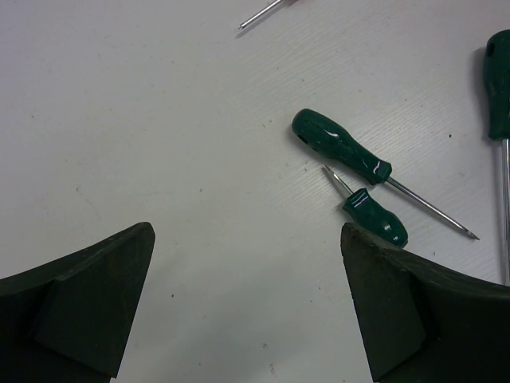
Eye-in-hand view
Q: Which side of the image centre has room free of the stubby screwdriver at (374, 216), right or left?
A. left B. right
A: A.
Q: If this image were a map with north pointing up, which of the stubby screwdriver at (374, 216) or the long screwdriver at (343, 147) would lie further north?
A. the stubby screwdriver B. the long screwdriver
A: B.
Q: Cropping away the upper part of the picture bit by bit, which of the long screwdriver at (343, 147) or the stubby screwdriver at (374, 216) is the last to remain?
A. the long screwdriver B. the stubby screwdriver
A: B.
